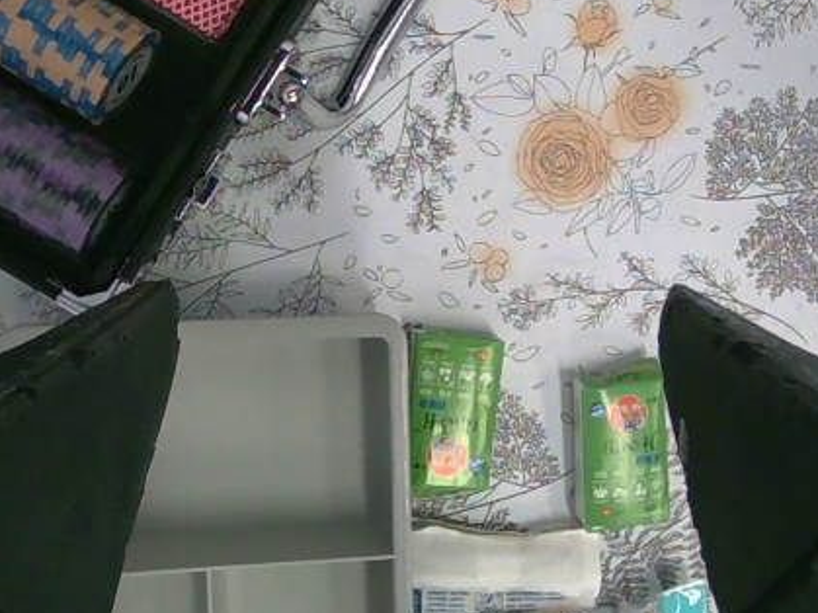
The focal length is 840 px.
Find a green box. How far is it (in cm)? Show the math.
Pixel: (457, 362)
Edges: (449, 492), (458, 334)
Size in pixels = √((458 - 449)² + (492 - 334)²) = 158 px
True size ≈ 5.9 cm
Depth = focal length × true size / size in pixels = 840 × 5.9 / 158 = 31.4 cm
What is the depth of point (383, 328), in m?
0.299
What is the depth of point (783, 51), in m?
0.351
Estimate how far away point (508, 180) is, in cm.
33.9
